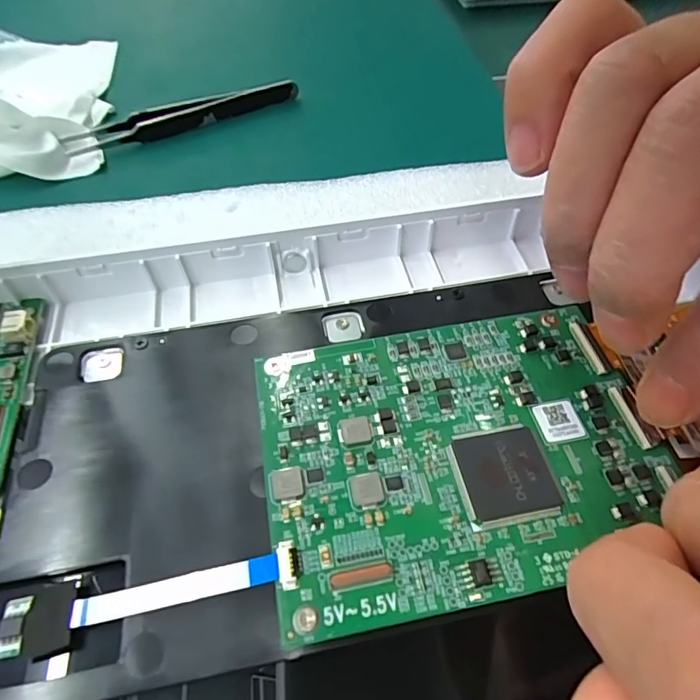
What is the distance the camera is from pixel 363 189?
0.667ft

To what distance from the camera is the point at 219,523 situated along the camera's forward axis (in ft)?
0.373

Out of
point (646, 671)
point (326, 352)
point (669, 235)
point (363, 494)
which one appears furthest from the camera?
point (326, 352)

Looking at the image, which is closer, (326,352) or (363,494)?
(363,494)

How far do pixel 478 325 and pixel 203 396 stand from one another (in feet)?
0.259

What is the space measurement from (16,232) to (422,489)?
0.180 meters

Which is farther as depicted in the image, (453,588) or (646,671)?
(453,588)

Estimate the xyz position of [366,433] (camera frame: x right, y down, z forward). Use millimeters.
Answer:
(4, 20, 120)

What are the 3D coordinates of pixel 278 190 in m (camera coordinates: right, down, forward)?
(-0.029, -0.065, 0.201)

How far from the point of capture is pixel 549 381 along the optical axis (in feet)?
0.427

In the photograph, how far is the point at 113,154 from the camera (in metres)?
0.234

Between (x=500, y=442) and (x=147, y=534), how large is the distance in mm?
85

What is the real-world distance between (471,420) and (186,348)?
0.268ft

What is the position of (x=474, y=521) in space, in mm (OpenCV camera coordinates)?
(27, 37, 108)

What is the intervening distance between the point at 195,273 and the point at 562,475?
123 mm

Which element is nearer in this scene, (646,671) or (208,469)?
(646,671)

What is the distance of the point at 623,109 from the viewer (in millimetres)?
93

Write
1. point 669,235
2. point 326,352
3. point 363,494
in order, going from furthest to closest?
point 326,352 > point 363,494 > point 669,235

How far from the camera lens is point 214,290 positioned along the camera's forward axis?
0.169 meters

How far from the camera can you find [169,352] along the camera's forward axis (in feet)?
0.468

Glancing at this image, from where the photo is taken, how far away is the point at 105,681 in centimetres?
9.6

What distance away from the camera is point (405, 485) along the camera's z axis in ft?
0.373

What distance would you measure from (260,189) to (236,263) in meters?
0.053
